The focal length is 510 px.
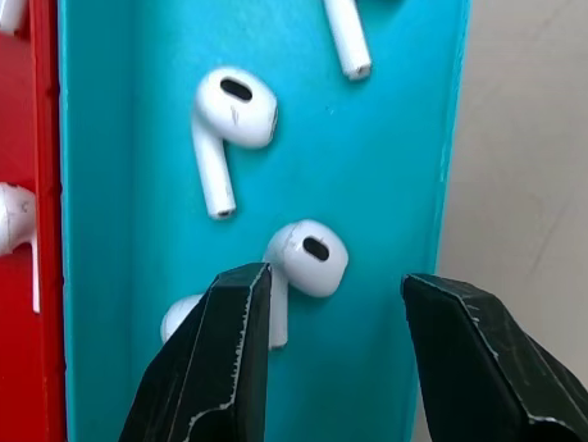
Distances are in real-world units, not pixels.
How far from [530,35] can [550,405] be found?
0.261 ft

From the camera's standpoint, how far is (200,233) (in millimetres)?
116

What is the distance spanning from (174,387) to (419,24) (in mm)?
89

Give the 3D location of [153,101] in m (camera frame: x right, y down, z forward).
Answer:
(-0.031, -0.026, 0.113)

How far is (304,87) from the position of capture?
11.2cm

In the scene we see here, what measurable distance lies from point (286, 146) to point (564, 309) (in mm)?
73

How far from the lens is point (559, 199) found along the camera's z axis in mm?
111

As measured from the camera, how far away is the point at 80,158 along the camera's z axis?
0.301 feet

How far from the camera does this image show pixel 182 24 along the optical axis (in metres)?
0.112

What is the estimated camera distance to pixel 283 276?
0.362ft

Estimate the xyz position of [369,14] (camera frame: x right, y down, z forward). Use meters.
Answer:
(0.016, -0.044, 0.110)

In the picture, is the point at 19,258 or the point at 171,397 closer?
the point at 171,397

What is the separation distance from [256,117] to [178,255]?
0.037 metres

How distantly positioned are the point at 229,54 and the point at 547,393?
0.089 metres

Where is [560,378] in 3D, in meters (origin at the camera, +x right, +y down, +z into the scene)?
(0.035, 0.021, 0.065)

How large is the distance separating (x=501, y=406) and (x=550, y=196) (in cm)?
6.4

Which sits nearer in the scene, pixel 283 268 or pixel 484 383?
pixel 484 383

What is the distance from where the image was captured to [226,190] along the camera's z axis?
110mm

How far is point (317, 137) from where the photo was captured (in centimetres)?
11.2

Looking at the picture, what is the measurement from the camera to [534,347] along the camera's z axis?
69mm

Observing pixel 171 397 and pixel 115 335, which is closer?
pixel 171 397
